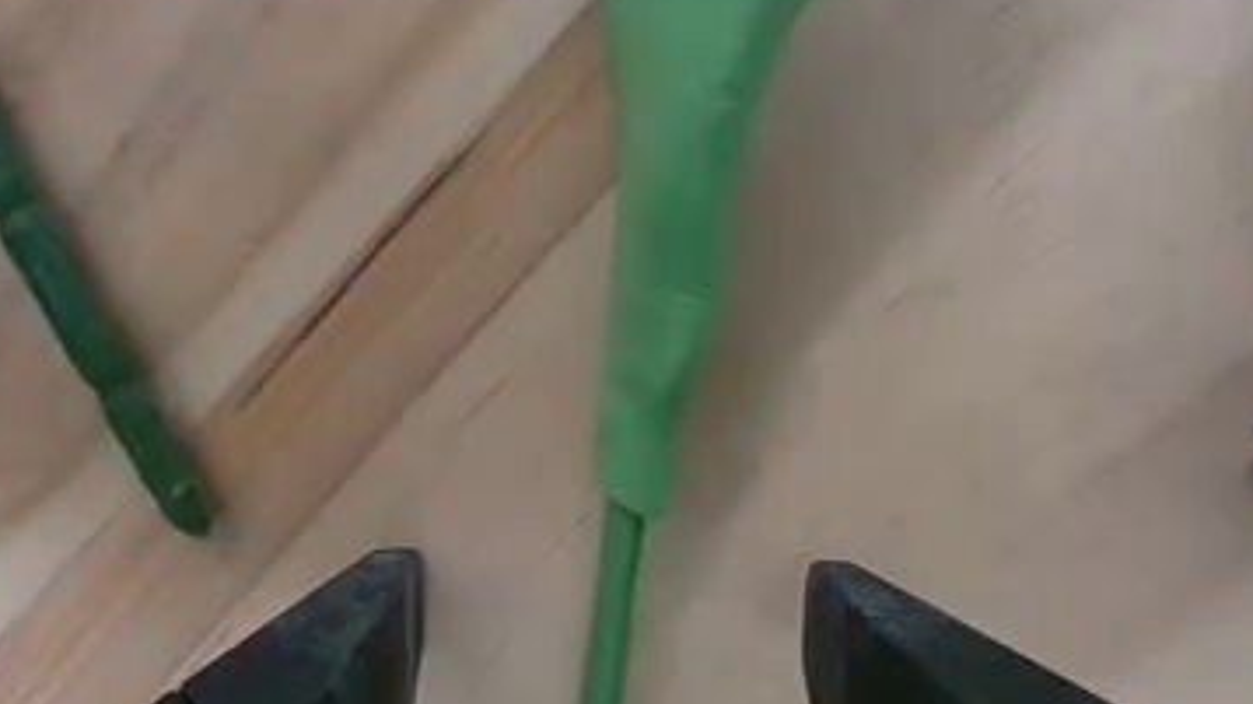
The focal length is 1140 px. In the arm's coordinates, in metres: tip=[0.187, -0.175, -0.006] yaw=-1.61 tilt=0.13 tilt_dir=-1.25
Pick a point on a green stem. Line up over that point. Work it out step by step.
Green stem: at (621, 520)
Going straight down, the gripper lands at: (623, 608)
Offset right in the picture ≈ 0.000 m
Offset up in the picture ≈ 0.009 m
Picture right, in the arm's axes = (cos(yaw), sin(yaw)) = (cos(-1.61), sin(-1.61)) = (-0.039, -0.999)
Picture up, in the arm's axes = (-sin(yaw), cos(yaw)) = (0.999, -0.039)
Move = offset right × picture right + offset up × picture up = 0.000 × (-0.039, -0.999) + 0.009 × (0.999, -0.039) = (0.009, 0.000) m
New position = tip + move = (0.187, -0.175) + (0.009, 0.000) = (0.196, -0.175) m
Length of the move = √(0.009² + 0.000²) = 0.009 m
Lined up before moving (within 0.02 m)? 0.009 < 0.02, so yes
